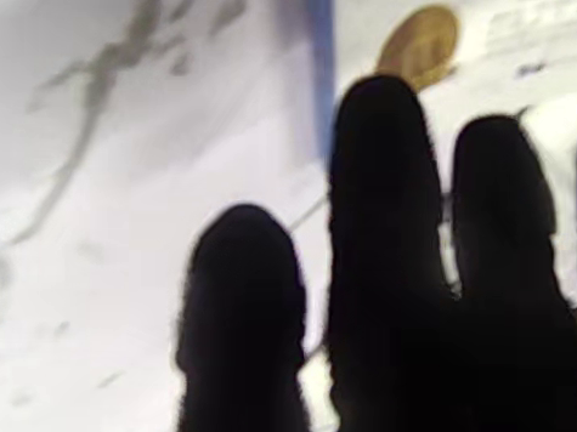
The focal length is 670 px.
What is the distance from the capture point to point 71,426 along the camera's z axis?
190mm

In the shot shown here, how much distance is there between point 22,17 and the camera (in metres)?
0.113

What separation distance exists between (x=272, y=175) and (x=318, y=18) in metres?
0.042

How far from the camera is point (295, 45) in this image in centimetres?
14.8

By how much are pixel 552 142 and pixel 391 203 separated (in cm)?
18.1

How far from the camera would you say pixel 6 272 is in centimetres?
14.4

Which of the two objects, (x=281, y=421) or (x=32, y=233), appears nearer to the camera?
(x=281, y=421)

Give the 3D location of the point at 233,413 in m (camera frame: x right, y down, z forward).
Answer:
(-0.007, 0.029, 0.099)

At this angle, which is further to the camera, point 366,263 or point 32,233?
point 32,233

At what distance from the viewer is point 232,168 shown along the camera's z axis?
16.2cm

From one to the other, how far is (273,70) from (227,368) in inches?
2.83

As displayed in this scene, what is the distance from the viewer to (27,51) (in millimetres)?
117

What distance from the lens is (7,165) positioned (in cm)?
12.8

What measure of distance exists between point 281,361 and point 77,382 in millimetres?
93

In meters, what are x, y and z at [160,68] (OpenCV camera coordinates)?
(-0.022, -0.027, 0.133)

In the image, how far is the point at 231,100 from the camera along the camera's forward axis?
14.8 centimetres

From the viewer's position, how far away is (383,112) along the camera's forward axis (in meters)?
0.106

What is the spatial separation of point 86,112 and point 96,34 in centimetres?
1.5

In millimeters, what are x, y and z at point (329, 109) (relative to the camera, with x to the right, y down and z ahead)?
(11, -26, 164)
